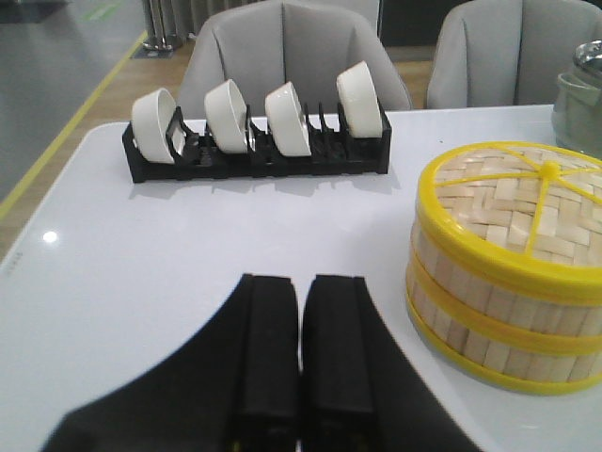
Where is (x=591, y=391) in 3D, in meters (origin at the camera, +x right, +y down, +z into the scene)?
(0.265, 0.170, 0.425)

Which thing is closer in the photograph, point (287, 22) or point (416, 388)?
point (416, 388)

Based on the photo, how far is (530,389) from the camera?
1.378 ft

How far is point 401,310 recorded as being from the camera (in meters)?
0.507

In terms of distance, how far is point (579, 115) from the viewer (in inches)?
28.42

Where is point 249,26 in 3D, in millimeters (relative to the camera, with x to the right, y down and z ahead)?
(-110, -378, 985)

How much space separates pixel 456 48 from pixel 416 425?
107.0 cm

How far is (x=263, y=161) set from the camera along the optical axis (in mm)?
728

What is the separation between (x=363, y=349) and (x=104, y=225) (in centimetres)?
62.1

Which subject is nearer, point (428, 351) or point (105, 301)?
point (428, 351)

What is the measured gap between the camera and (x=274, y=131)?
69.3 cm

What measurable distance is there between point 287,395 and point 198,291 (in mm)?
480

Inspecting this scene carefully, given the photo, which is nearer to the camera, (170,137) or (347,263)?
(347,263)

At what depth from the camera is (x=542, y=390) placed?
0.419 meters

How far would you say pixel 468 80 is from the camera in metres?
1.052

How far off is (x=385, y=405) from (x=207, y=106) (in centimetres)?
67.5

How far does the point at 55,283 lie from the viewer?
0.549m

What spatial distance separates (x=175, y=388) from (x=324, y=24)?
1.004 meters

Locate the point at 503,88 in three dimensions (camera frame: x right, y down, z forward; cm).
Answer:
(46.9, -26.9, 107.8)

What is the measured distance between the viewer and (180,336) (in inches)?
19.01

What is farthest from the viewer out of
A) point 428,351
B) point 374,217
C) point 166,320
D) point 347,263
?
point 374,217

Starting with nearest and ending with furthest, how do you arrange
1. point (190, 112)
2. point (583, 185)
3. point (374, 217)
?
point (583, 185)
point (374, 217)
point (190, 112)

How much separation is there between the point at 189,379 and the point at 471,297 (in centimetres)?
36.7
